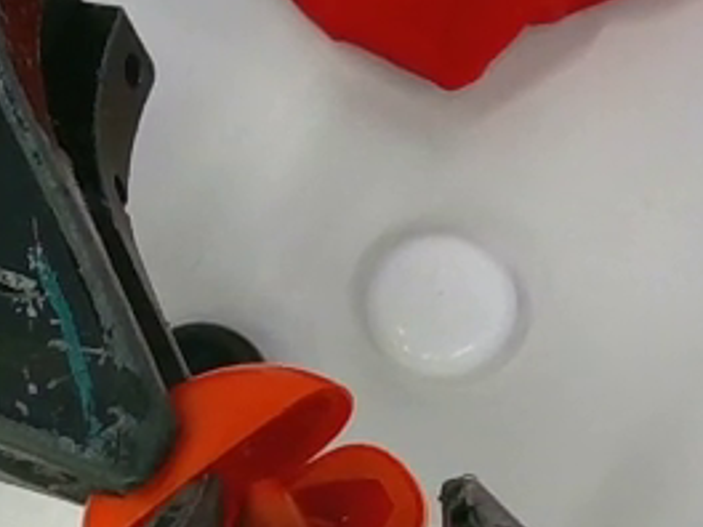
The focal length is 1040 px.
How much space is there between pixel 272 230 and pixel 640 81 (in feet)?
0.466

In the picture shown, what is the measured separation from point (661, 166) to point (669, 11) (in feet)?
0.204

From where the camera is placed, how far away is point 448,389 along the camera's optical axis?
0.345m

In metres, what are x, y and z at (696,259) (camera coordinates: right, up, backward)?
(0.117, 0.001, -0.355)

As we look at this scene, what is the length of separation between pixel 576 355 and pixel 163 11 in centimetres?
20.3

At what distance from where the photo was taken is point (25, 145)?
162 mm

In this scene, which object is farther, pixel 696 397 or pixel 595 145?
pixel 595 145

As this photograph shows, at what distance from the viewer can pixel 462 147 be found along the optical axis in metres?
0.377

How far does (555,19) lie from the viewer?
37.2 centimetres

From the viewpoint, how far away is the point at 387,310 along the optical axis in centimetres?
34.7

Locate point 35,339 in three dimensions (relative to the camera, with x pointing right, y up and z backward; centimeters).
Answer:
(-4.6, -1.1, -15.2)

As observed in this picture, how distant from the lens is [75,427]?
0.474 ft

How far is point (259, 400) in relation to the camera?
0.481ft

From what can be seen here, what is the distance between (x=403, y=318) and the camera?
0.344 m

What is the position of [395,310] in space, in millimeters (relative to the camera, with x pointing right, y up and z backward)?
(14, -16, -346)

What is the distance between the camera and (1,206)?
0.164 m

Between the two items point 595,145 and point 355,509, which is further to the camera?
point 595,145

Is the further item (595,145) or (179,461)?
(595,145)

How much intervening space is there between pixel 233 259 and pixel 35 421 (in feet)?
0.733

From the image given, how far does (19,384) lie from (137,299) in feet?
0.085

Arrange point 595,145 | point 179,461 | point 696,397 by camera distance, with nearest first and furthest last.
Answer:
point 179,461 → point 696,397 → point 595,145

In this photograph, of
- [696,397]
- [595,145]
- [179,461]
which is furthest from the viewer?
[595,145]

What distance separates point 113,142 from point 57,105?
0.045 ft
